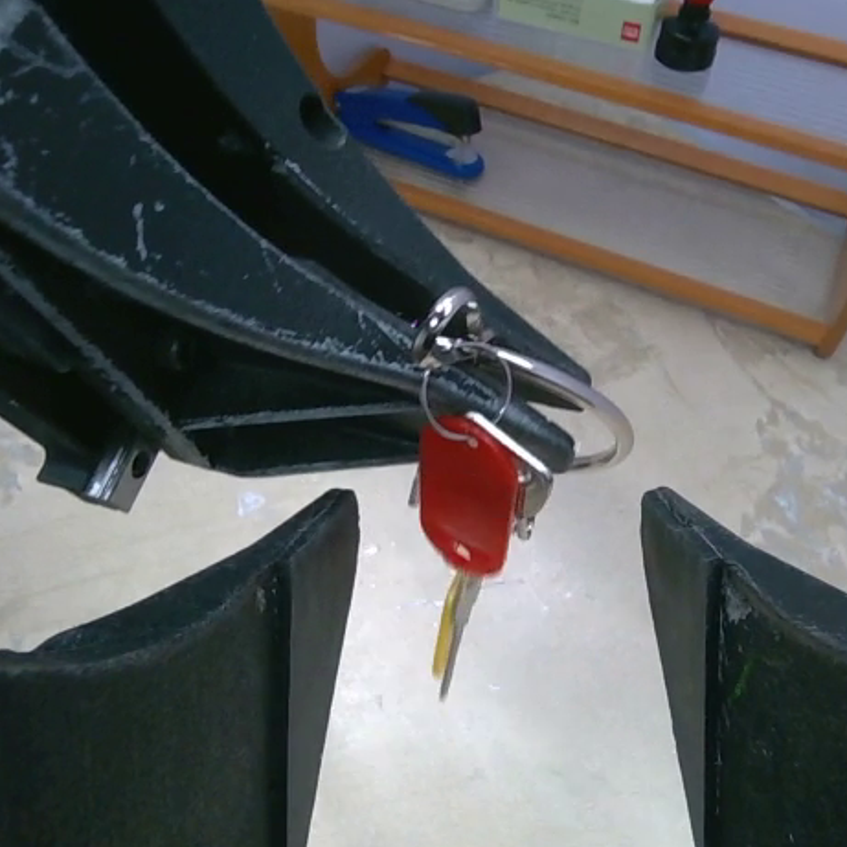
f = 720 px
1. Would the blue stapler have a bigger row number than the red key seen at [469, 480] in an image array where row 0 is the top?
no
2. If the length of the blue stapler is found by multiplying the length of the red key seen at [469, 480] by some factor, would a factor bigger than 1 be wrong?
no
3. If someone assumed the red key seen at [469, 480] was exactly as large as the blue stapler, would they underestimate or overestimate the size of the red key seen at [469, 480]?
overestimate
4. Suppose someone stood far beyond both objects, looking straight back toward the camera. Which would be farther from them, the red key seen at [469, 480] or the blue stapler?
the red key
